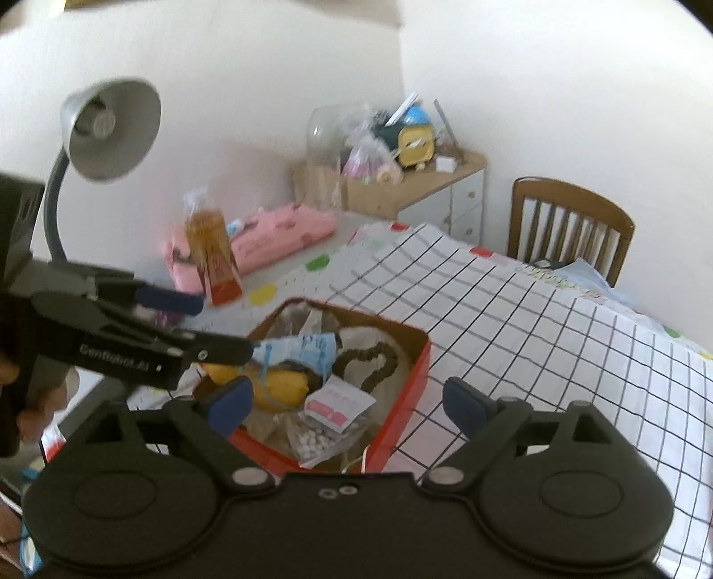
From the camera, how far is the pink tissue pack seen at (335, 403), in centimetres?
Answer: 26.2
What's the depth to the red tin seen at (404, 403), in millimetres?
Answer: 282
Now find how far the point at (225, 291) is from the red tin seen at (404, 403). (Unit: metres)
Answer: 0.354
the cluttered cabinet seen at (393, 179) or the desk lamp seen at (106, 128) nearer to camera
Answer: desk lamp
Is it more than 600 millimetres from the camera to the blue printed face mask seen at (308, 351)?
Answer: no
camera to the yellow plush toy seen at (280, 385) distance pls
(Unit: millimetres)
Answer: 289
